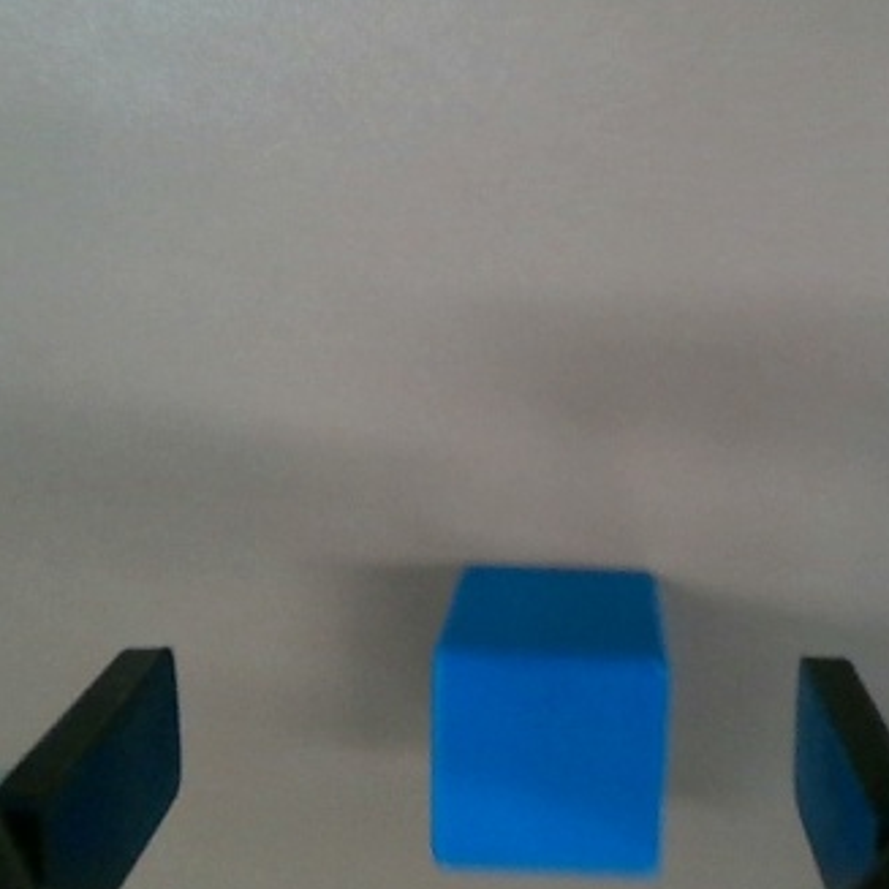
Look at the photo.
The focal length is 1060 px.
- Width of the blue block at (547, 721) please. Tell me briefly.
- Around 5.0 centimetres, I'd say.
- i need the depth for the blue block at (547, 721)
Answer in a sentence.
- The blue block at (547, 721) sits about 22.0 centimetres away.
